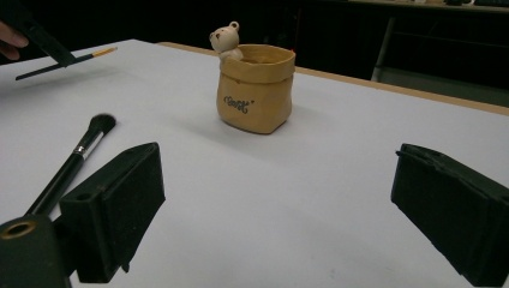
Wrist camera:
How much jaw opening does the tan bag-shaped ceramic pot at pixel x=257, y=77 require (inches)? ~3.0 inches.
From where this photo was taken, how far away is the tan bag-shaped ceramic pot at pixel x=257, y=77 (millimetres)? ~248 millimetres.
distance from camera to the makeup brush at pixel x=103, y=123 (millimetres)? ~277 millimetres.
